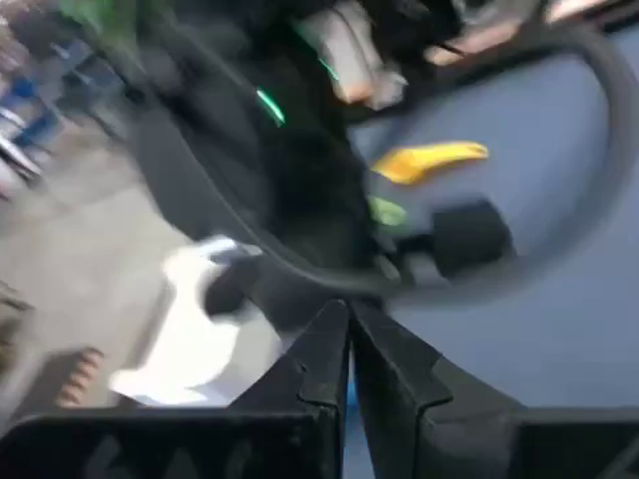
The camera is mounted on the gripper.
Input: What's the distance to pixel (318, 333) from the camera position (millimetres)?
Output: 85
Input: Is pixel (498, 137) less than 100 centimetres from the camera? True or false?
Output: true
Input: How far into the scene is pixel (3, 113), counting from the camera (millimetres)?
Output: 4593
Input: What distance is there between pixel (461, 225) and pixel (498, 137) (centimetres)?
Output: 39.6
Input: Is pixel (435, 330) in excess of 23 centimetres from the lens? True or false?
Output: true
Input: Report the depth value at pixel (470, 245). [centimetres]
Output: 21.5
